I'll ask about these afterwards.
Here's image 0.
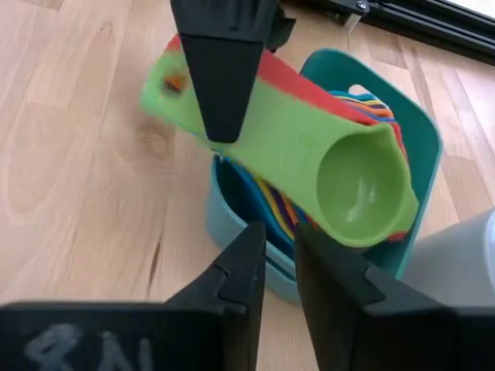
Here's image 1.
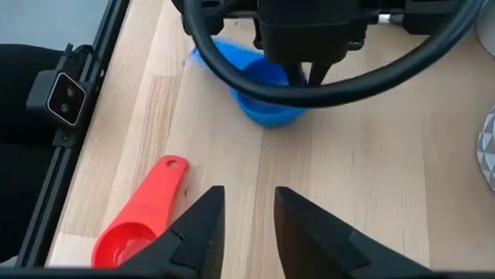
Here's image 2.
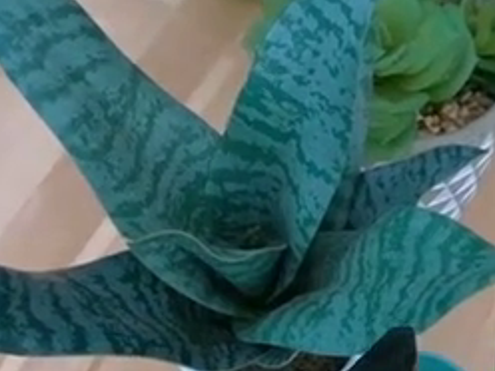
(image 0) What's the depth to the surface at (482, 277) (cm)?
Around 16.0 centimetres.
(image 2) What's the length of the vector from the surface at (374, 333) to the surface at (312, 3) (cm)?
Around 10.3 centimetres.
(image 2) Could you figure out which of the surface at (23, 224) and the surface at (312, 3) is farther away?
The surface at (23, 224).
